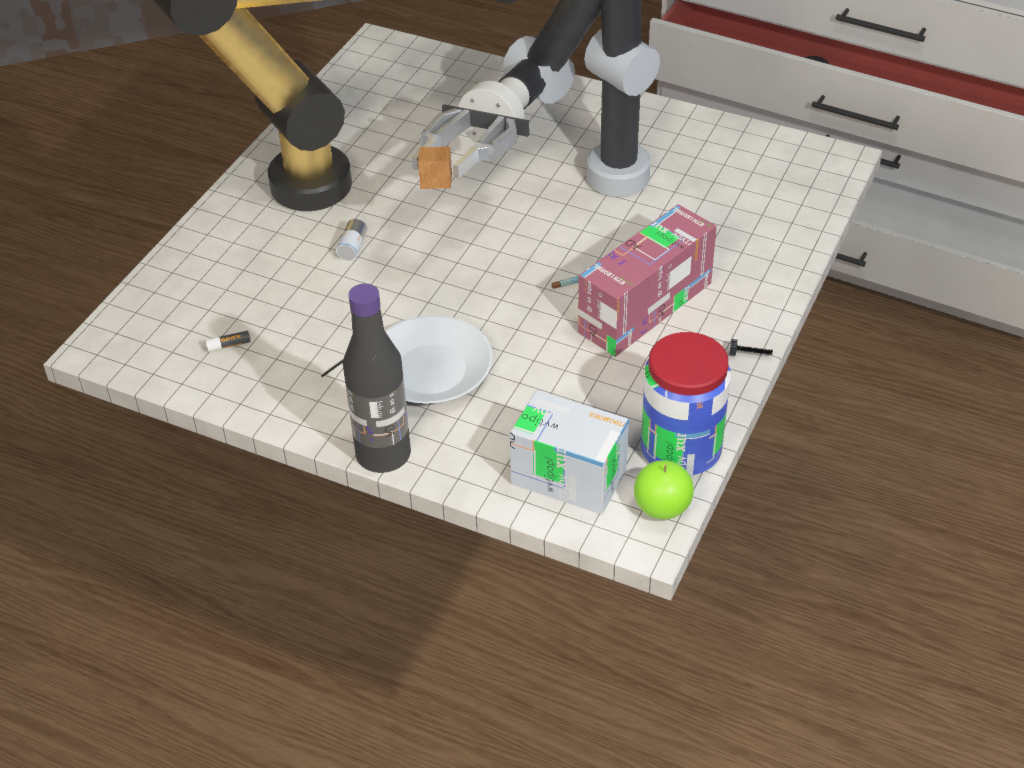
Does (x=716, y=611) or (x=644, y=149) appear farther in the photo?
(x=716, y=611)

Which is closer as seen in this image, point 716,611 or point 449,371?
point 449,371

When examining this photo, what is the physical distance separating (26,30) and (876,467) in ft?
7.672

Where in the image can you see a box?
[645,279]

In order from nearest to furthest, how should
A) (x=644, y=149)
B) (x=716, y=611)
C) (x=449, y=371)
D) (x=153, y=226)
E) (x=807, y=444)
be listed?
1. (x=449, y=371)
2. (x=644, y=149)
3. (x=716, y=611)
4. (x=807, y=444)
5. (x=153, y=226)

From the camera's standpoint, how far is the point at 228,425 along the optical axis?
1697 millimetres

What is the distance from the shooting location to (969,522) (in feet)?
9.110

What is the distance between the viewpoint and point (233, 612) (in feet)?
8.774

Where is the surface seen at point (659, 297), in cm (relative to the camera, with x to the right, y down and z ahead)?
(16.8, -9.9, 176.2)

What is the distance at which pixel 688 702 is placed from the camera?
2528 millimetres

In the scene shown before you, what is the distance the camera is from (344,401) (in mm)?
1718

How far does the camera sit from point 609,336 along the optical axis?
174.3 cm

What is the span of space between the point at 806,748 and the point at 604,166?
1062 mm

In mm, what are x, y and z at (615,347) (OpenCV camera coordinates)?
(117, -41, 1746)

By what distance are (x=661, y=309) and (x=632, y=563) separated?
355 millimetres

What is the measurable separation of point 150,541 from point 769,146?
54.58 inches

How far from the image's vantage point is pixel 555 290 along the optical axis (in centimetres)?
183.8

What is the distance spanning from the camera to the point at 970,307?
9.612ft
